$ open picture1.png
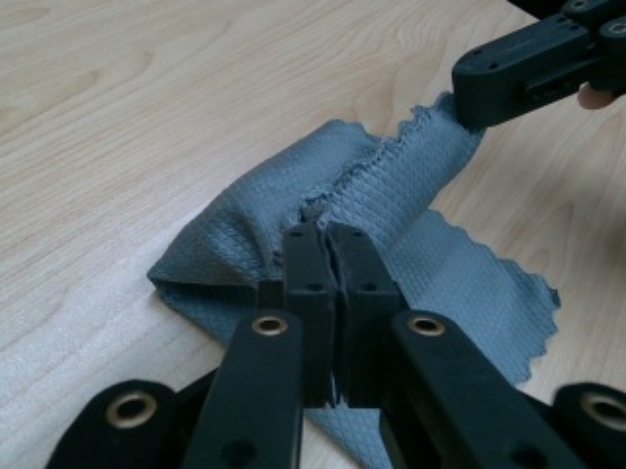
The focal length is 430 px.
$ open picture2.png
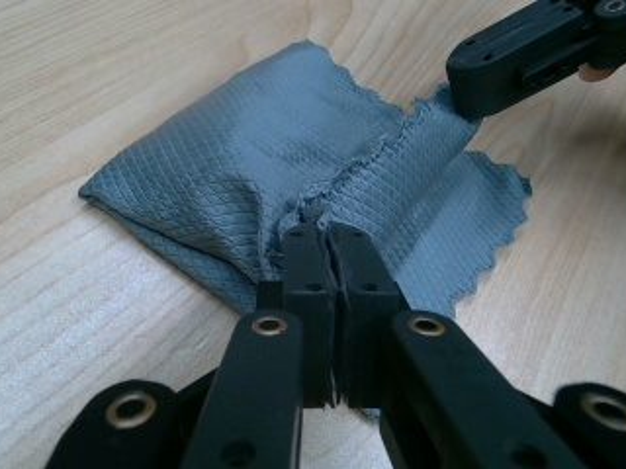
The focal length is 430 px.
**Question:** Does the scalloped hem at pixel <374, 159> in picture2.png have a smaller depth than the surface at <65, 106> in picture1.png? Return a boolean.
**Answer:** True

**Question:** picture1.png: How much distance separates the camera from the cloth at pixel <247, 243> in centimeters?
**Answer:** 11.2cm.

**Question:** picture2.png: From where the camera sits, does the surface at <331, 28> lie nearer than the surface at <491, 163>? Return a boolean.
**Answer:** False

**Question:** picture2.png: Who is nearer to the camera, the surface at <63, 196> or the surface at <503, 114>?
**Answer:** The surface at <63, 196>.

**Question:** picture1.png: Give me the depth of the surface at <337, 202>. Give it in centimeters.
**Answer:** 10.8cm.

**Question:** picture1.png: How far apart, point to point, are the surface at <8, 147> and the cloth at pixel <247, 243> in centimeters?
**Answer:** 12.9cm.

